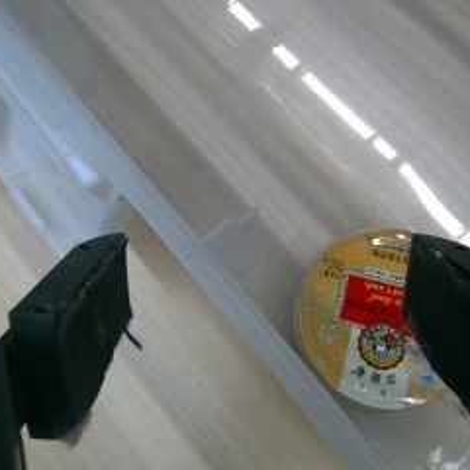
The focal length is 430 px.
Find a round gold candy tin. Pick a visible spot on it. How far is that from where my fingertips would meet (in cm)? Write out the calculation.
Where the fingertips would meet: at (264, 259), depth ≈ 11.2 cm
Round gold candy tin: at (359, 343), depth ≈ 16.1 cm
Forward = object depth − fingertip depth = 16.1 − 11.2 = 4.9 cm
Right of the fingertips ≈ 4.0 cm
Down from the fingertips ≈ 3.5 cm
Total distance = √(forward² + right² + down²) = √(4.9² + 4.0² + 3.5²) = 7.2 cm
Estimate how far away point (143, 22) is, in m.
0.224
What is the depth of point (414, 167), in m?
0.202
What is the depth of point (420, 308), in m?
0.095
